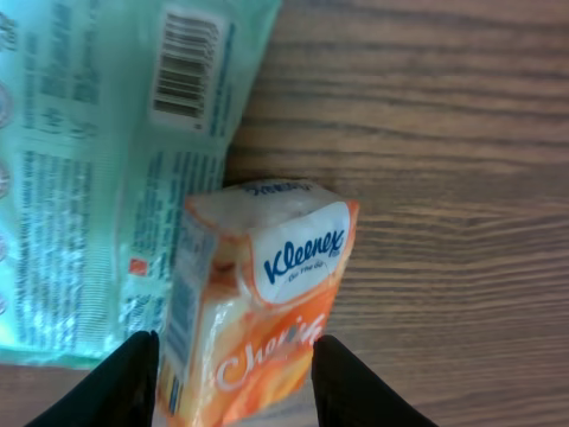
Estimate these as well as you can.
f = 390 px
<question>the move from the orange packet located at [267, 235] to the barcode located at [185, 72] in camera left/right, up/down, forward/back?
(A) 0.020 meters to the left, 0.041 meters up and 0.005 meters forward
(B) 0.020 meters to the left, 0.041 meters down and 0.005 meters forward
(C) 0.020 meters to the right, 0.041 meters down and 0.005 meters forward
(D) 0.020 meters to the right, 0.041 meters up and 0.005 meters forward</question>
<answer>A</answer>
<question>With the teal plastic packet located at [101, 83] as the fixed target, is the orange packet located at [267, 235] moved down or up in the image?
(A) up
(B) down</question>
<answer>A</answer>
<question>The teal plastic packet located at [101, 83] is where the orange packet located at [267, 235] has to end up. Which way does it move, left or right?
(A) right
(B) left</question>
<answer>B</answer>
